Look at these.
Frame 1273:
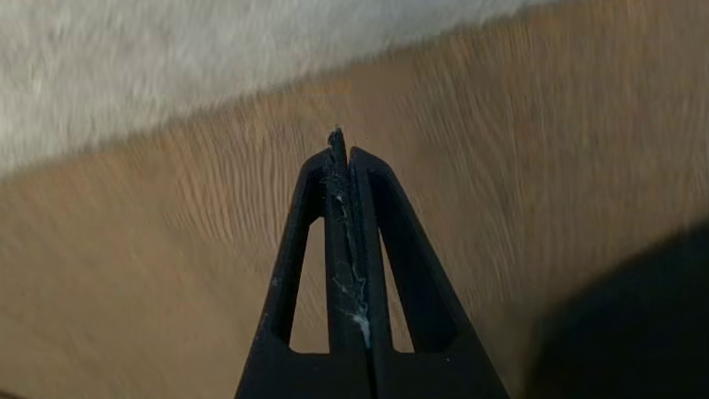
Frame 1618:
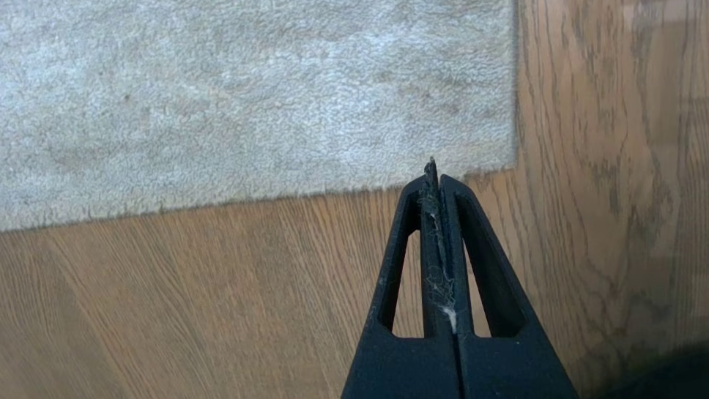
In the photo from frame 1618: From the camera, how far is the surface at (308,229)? Close to 481mm.
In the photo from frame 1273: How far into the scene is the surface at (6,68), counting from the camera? 343mm, roughly.
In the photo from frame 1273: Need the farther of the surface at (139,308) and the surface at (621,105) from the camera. It would be the surface at (139,308).
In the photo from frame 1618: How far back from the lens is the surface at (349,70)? About 400mm from the camera.
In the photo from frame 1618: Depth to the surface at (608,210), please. Approximately 432mm.
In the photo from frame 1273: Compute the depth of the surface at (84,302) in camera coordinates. I'd say 505mm.
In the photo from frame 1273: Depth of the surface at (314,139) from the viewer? Maybe 416mm.
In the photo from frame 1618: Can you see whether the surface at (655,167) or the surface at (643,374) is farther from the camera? It would be the surface at (643,374).
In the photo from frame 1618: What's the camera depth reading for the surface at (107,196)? The depth is 488mm.
